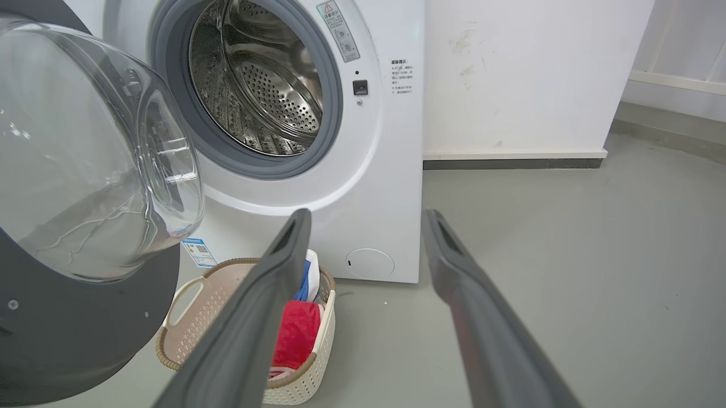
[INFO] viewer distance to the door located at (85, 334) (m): 0.260
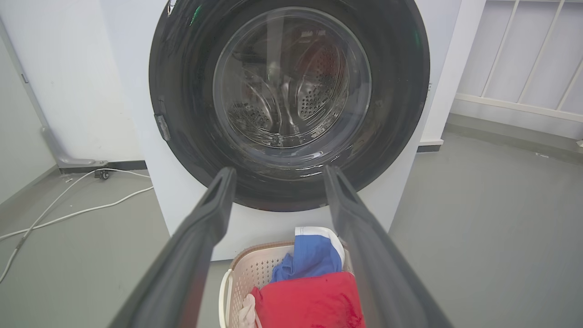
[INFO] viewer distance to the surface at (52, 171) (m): 0.974
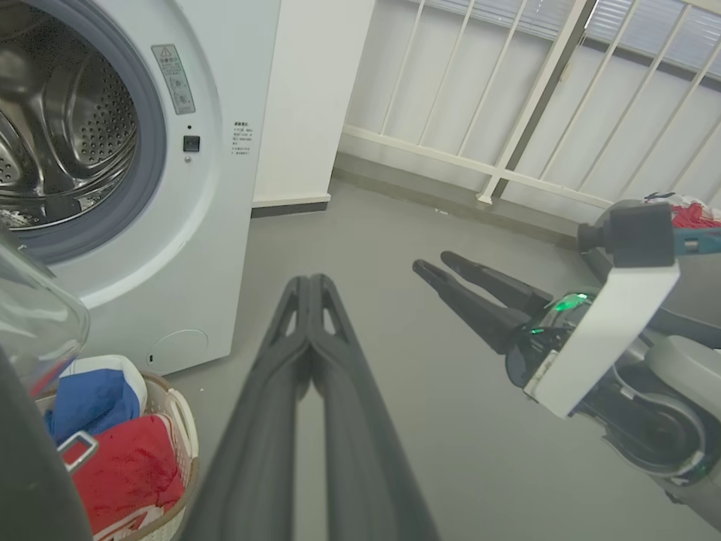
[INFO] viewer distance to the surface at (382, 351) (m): 0.943
